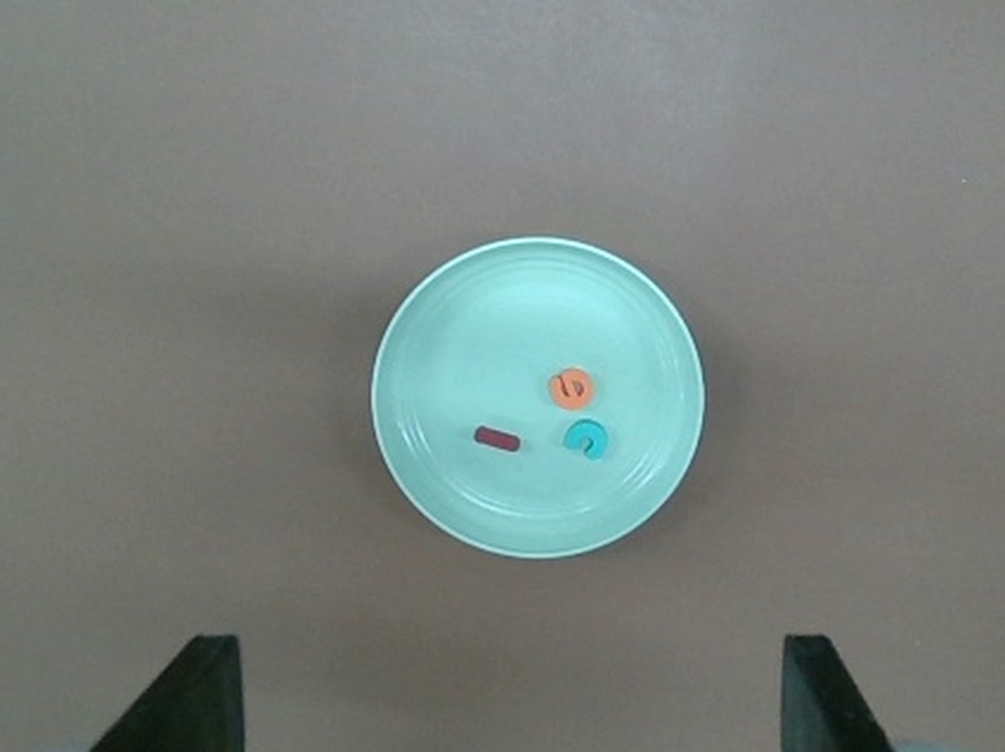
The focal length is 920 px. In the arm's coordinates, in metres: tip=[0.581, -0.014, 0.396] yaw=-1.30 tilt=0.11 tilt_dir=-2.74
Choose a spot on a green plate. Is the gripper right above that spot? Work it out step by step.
Green plate: pixel (514, 310)
Going straight down, the gripper lands at: (545, 279)
Gap right in the picture: about -0.020 m
Gap up in the picture: about -0.019 m
Picture right, in the arm's axes = (cos(yaw), sin(yaw)) = (cos(-1.30), sin(-1.30)) = (0.267, -0.964)
Picture up, in the arm's axes = (-sin(yaw), cos(yaw)) = (0.964, 0.267)
Move = gap right * picture right + gap up * picture up = -0.020 * (0.267, -0.964) + (-0.019) * (0.964, 0.267) = (-0.024, 0.014) m
Goal = tip + move = (0.581, -0.014) + (-0.024, 0.014) = (0.557, 0.000) m
Length of the move = sqrt((-0.024)^2 + 0.014^2) = 0.028 m
Lined up (within 0.02 m)? 0.028 >= 0.02, so no
